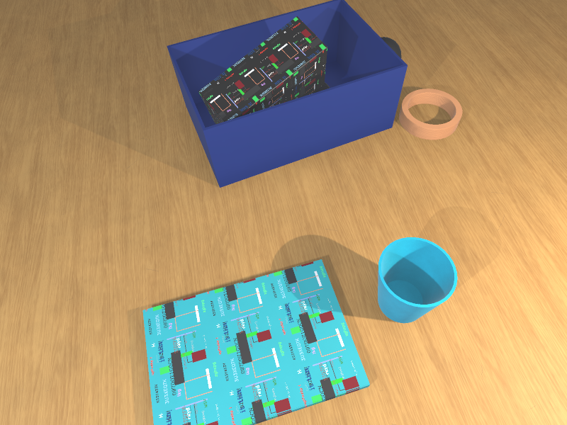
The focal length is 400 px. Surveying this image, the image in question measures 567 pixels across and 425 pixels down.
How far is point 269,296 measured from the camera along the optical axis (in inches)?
19.40

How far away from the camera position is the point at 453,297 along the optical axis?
0.50 metres

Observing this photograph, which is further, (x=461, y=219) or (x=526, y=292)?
(x=461, y=219)

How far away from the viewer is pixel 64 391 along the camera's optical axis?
454 mm

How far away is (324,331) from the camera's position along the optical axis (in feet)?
1.53

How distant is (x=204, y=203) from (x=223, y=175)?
0.05 metres

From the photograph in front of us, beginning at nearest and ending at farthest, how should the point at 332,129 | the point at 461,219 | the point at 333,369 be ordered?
the point at 333,369 → the point at 461,219 → the point at 332,129

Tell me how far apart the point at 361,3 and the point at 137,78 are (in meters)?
0.51

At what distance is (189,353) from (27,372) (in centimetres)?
19.4

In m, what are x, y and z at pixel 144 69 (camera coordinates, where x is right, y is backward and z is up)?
(-0.269, -0.776, 0.278)

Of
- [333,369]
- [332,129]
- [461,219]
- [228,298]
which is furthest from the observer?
[332,129]

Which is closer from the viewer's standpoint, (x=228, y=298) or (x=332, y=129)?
(x=228, y=298)

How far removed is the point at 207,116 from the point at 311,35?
0.23 metres

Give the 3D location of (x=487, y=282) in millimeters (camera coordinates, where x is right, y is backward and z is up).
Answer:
(257, -504, -89)

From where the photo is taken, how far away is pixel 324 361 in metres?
0.45

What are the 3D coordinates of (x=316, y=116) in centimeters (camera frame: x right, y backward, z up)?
(4.7, -56.9, 13.7)

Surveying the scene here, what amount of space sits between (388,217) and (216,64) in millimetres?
378

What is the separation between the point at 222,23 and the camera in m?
0.85

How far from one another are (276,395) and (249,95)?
1.231 feet

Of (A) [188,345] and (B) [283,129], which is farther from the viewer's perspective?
(B) [283,129]

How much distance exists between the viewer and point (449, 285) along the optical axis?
423 mm

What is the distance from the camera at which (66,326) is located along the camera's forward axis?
0.50 m

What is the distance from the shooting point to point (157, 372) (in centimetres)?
44.8
